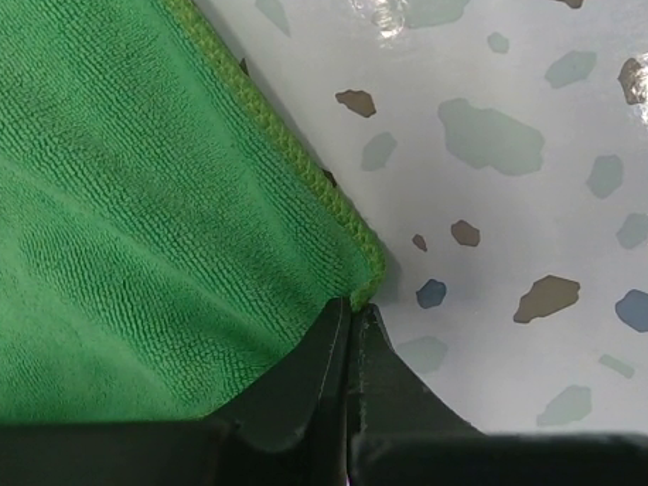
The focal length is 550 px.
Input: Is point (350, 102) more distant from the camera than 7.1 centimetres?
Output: Yes
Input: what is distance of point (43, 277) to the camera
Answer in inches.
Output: Looks like 6.8 inches.
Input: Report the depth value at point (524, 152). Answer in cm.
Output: 12.9 centimetres from the camera.
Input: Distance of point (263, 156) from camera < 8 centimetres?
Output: No
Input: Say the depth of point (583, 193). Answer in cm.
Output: Approximately 13.0 centimetres.
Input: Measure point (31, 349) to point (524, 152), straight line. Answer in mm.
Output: About 165 millimetres, straight-line.
